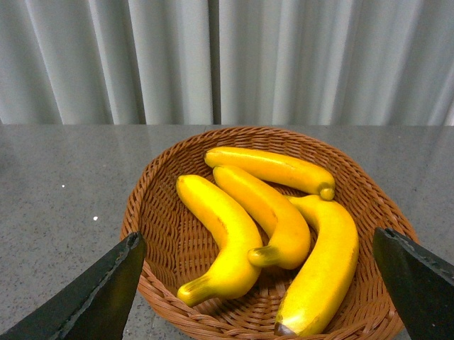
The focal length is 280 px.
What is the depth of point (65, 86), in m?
0.595
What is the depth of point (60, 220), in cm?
35.1
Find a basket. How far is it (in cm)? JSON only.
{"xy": [181, 249], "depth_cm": 29.4}
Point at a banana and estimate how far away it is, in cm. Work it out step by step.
Location: (291, 171)
Edges: (209, 149), (334, 185)
Span in pixels = sqrt((334 - 209)^2 + (185 - 149)^2) = 130 px
Real span: about 17.4 cm
Depth = focal length * real span / span in pixels = 280 * 17.4 / 130 = 37.5 cm
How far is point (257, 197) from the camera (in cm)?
31.6
